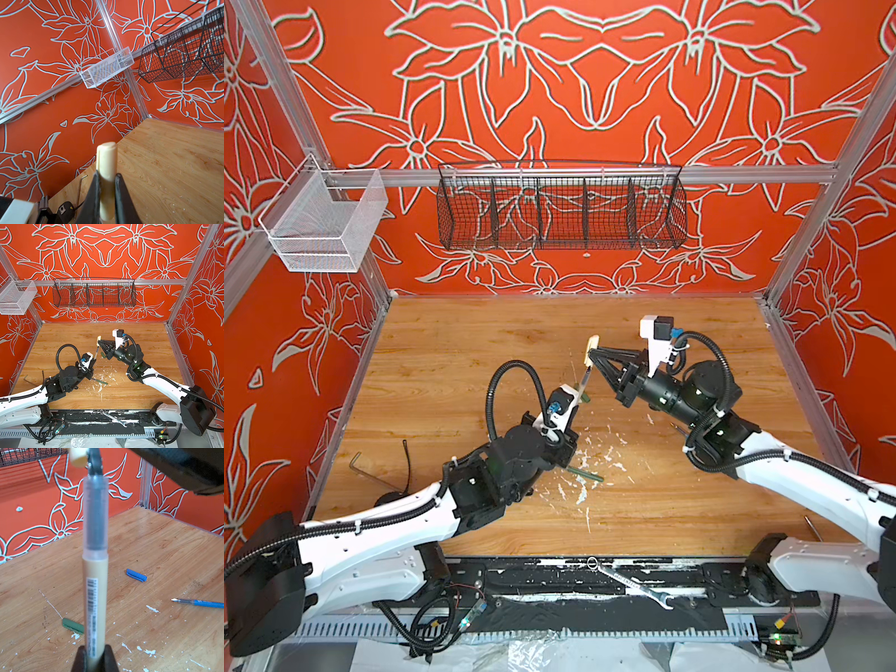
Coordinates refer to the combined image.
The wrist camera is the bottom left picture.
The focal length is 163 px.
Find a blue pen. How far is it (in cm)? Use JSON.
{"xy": [207, 603], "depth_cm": 35.1}
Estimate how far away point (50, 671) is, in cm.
29.3
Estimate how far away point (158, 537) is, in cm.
57.3
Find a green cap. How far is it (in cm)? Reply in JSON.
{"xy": [73, 626], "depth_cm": 34.4}
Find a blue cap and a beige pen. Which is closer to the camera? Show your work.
Blue cap: pixel (136, 575), depth ≈ 43.2 cm
Beige pen: pixel (94, 597), depth ≈ 7.5 cm
Compare the depths: 7.5 < 43.2
Closer: beige pen
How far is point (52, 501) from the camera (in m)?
0.59
